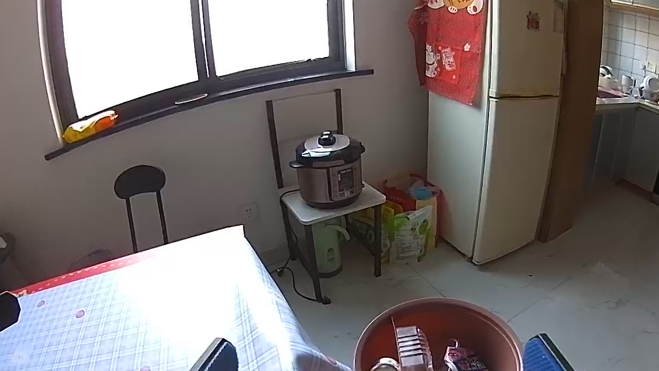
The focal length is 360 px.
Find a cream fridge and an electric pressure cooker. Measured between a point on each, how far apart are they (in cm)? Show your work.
Cream fridge: at (490, 151), depth ≈ 145.0 cm
Electric pressure cooker: at (327, 161), depth ≈ 133.7 cm
Offset across the image ≈ 68.5 cm
Depth offset = 145.0 - 133.7 = 11.3 cm
Distance = √(offset across the image² + depth offset²) = √(68.5² + 11.3²) = 69.4 cm
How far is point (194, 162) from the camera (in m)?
1.407
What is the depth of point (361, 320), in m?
1.518
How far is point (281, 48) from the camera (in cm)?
152.5
